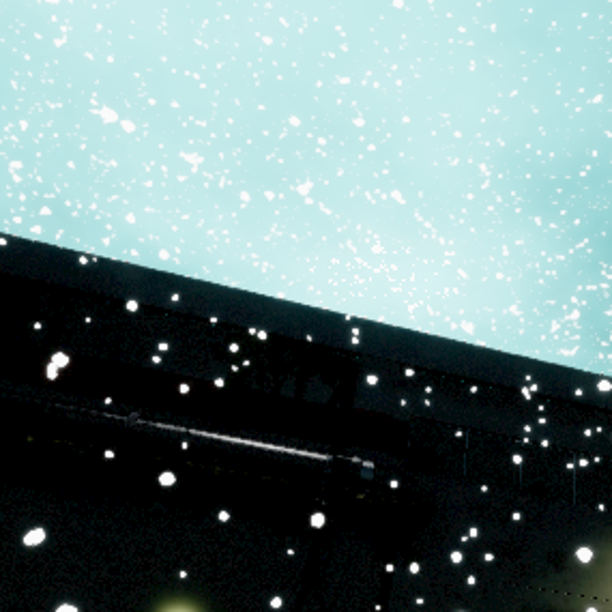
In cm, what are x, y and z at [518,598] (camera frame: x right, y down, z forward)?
(495, 687, 1460)

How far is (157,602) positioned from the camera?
1394cm

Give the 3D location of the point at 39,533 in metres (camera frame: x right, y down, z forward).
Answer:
(-2.36, 2.14, 6.46)

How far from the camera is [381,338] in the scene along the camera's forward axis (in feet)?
57.2

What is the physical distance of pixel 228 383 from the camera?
16510mm

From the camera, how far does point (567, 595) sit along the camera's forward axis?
14.7 meters

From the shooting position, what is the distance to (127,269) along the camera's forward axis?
17.6m

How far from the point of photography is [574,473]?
648 inches

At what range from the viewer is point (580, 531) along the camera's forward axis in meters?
15.6

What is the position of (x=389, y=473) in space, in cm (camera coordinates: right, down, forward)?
(189, 379, 1467)

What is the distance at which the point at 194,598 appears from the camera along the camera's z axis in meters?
14.0

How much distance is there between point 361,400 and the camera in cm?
1654
